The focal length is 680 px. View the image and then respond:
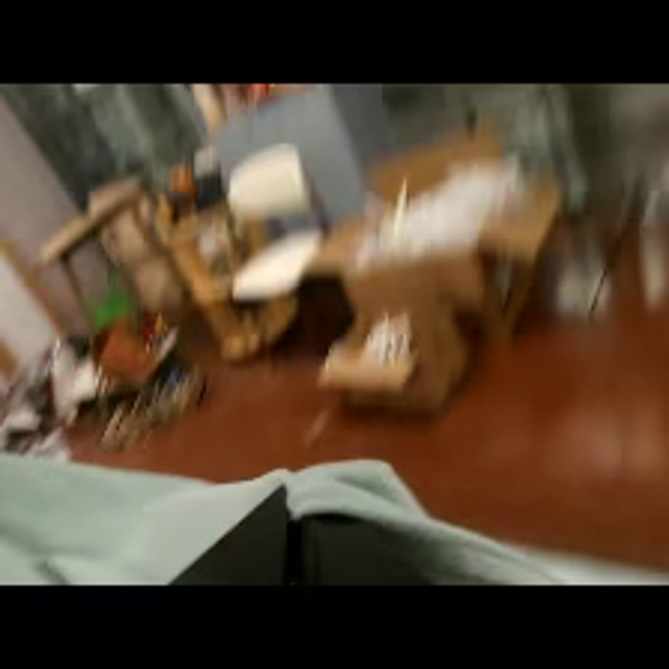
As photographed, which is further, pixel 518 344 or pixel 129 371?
pixel 129 371

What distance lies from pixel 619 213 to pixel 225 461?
1.55 m

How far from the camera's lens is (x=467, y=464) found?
5.383 ft

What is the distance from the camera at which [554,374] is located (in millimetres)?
1764

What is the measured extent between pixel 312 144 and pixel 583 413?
145.8 centimetres

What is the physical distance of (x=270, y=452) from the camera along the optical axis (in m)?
2.08

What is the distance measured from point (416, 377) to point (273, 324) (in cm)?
85.3

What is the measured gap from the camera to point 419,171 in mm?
2383

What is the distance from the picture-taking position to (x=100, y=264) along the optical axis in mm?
3088

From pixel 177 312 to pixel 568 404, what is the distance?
1955mm

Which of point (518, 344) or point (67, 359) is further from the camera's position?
point (67, 359)

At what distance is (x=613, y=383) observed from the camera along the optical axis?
1.64 meters

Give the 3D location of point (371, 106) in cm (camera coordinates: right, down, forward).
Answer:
(30.5, -100.1, 257.2)

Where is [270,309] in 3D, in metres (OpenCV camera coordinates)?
(-0.078, -0.246, 2.648)

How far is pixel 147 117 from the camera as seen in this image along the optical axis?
3365mm

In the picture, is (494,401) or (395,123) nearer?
(494,401)

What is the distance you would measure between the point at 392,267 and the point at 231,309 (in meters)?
0.88

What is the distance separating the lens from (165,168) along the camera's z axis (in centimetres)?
346.4

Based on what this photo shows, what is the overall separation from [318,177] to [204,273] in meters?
0.57

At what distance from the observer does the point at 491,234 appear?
1.93m

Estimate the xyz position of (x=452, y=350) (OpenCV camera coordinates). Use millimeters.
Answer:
(474, -64, 2003)
